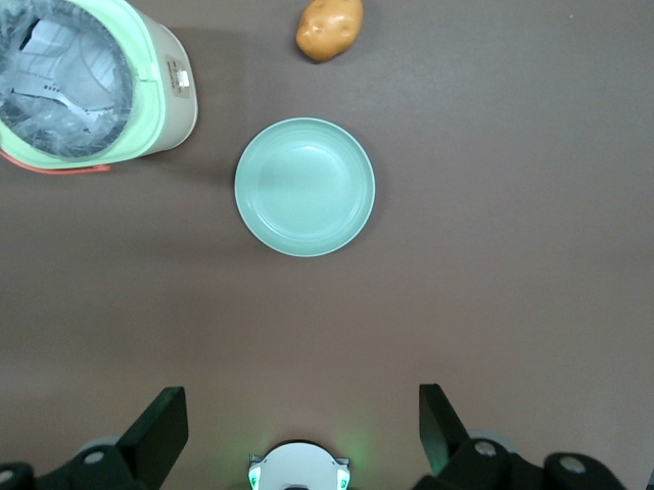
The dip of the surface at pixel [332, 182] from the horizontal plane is 2°.
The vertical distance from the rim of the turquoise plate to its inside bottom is 1.4 cm.
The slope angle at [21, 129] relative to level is 4°.
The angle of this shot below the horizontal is 73°.
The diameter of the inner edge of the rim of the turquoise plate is 18.2 cm.
